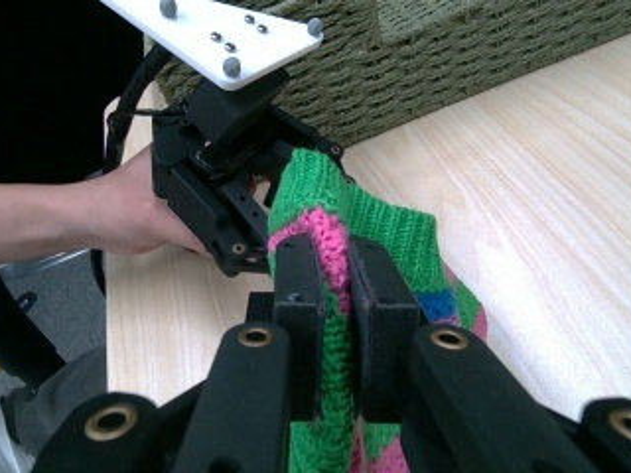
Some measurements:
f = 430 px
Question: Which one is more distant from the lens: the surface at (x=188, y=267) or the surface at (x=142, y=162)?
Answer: The surface at (x=188, y=267).

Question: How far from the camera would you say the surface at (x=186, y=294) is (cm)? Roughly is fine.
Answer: 29 cm.

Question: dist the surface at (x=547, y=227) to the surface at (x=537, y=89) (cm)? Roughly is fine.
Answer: 13 cm.

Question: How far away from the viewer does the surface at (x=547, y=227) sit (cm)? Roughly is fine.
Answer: 26 cm.

